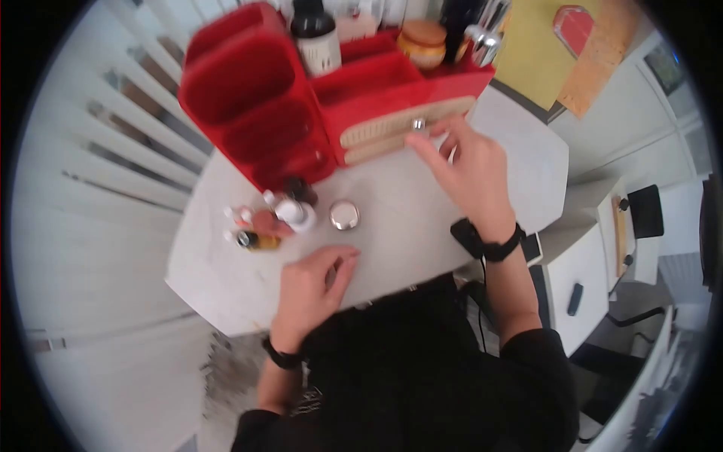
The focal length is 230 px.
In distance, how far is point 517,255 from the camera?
0.924ft

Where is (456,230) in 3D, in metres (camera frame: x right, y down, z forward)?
(0.133, -0.004, 0.322)

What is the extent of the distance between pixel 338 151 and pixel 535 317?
0.413 metres

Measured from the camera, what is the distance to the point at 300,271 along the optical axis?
0.279m

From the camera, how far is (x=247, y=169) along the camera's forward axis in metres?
0.276

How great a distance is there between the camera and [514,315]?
285 mm

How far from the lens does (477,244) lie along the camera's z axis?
0.297 metres

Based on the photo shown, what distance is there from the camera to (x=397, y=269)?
37.6 cm

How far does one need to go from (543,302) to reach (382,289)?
618 millimetres

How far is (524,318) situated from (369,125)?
35.8 cm

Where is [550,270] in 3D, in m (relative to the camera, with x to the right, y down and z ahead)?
(0.553, 0.113, 0.524)

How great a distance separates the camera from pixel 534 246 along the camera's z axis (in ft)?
1.740

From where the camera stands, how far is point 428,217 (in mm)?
359

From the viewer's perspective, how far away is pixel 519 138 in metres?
0.360

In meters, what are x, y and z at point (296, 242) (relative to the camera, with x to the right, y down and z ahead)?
(-0.113, 0.016, 0.366)
